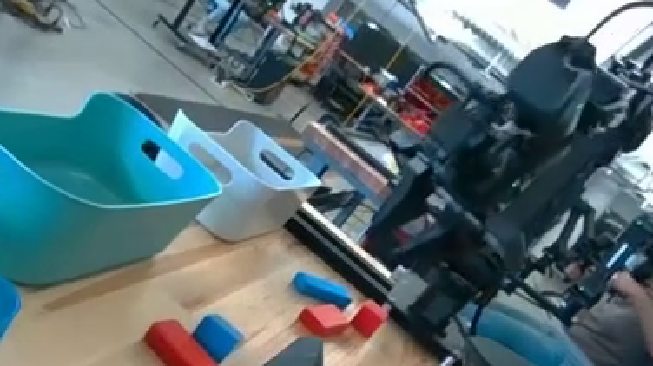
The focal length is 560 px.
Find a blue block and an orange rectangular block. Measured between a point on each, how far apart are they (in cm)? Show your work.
Blue block: pixel (217, 337), depth ~ 41.1 cm
Orange rectangular block: pixel (167, 339), depth ~ 37.8 cm
Gap across the image ~ 2.6 cm
Depth gap = 41.1 - 37.8 = 3.3 cm
Total distance = sqrt(gap across the image**2 + depth gap**2) = sqrt(2.6**2 + 3.3**2) = 4.2 cm
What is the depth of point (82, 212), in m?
0.316
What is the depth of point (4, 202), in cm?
31.2
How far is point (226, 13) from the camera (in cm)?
520.1
